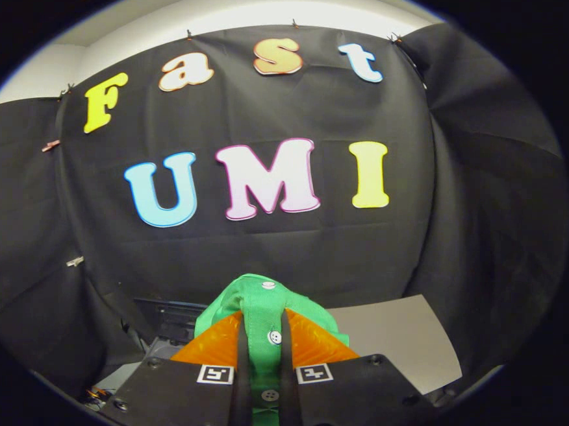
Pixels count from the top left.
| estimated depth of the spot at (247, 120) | 706 mm |
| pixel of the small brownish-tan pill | not in frame |
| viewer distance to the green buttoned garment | 140 mm |
